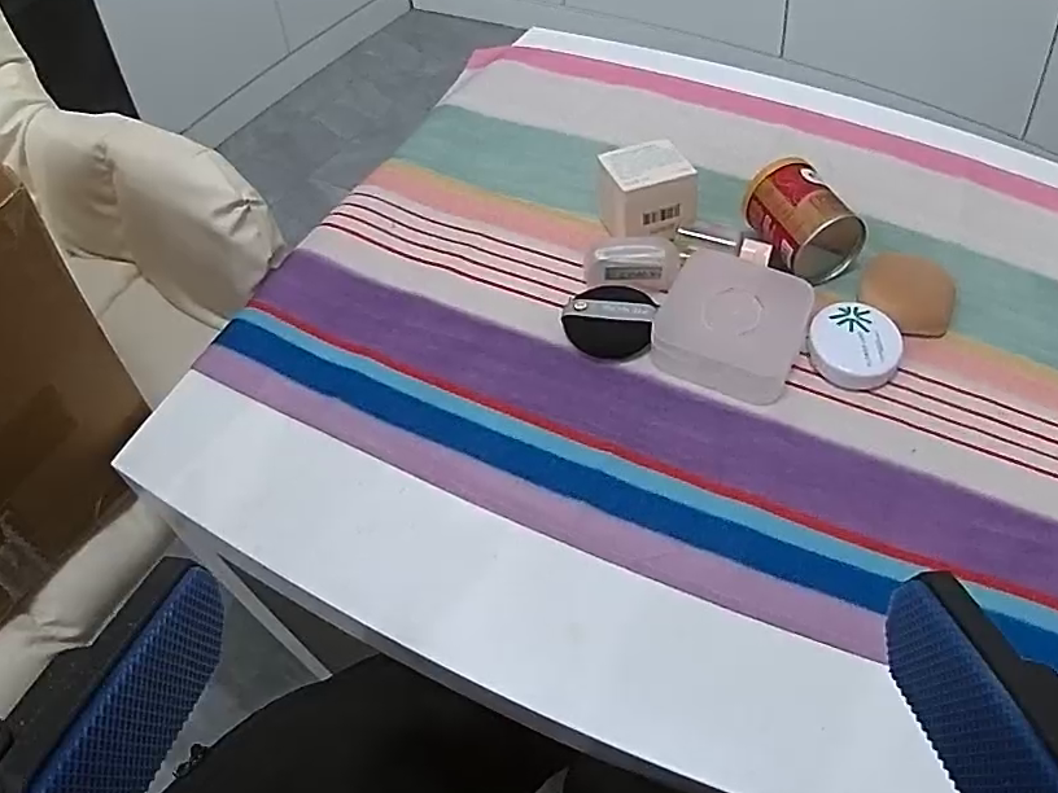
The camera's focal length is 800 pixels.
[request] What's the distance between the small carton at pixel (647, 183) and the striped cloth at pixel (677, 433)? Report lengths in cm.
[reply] 15.8
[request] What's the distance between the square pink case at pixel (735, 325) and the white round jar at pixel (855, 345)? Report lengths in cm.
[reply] 7.2
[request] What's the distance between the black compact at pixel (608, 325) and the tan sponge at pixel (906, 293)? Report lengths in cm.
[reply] 18.7
